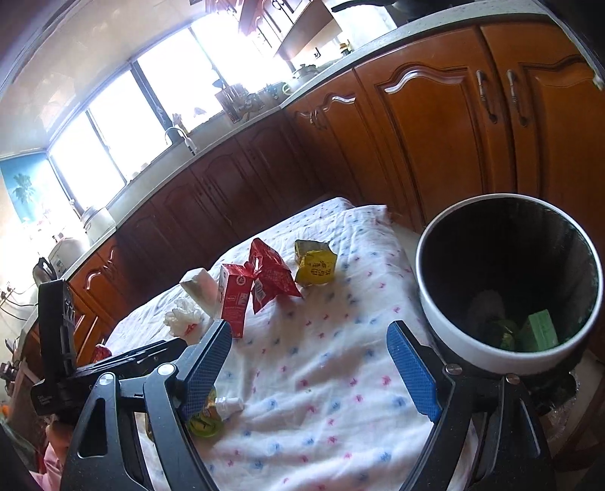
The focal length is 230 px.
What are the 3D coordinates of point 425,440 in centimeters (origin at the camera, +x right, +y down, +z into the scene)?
(7.5, 11.4, 9.9)

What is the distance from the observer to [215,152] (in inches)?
49.60

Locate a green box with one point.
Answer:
(539, 332)

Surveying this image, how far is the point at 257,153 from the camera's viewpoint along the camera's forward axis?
1349 millimetres

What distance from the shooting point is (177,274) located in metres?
1.487

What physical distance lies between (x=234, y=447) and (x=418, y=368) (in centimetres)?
18.5

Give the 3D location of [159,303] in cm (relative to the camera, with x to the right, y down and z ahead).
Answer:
(-35.9, 10.6, 47.7)

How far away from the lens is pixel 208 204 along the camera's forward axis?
4.544ft

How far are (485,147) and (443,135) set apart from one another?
0.123 meters

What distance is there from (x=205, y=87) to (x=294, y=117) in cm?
109.2

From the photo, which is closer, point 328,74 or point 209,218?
point 328,74

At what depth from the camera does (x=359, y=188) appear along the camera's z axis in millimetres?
1101

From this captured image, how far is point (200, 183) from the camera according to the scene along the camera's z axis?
131.0cm

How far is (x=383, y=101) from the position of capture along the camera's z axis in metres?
0.537

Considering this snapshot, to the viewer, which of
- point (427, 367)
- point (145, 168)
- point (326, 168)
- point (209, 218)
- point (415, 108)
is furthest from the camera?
point (145, 168)

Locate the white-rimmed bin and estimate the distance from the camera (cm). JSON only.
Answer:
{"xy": [454, 332], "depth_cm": 12.6}

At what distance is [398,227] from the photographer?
980 millimetres

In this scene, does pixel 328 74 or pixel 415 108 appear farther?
pixel 328 74

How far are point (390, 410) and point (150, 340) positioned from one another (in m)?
0.451
